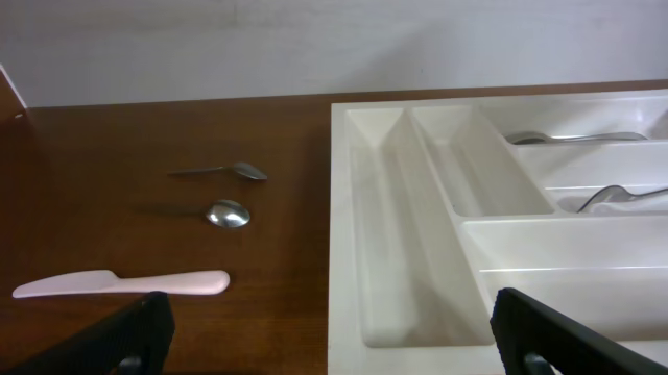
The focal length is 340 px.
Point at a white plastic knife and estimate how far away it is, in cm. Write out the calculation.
Pixel: (89, 281)
Endpoints: (23, 284), (228, 281)
Span in pixels = sqrt((228 - 23)^2 + (284 - 281)^2) = 205 px
Physical span ≈ 17.5 cm
Distance from the camera = focal length * physical span / span in pixels = 340 * 17.5 / 205 = 29.0 cm
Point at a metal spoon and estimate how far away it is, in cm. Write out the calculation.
Pixel: (228, 215)
Endpoints: (206, 214), (248, 214)
Span in pixels = 248 - 206 = 42 px
Physical span ≈ 4.1 cm
Distance from the camera = focal length * physical span / span in pixels = 340 * 4.1 / 42 = 33.2 cm
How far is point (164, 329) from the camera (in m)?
0.09
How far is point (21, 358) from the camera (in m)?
0.23
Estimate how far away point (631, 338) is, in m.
0.22
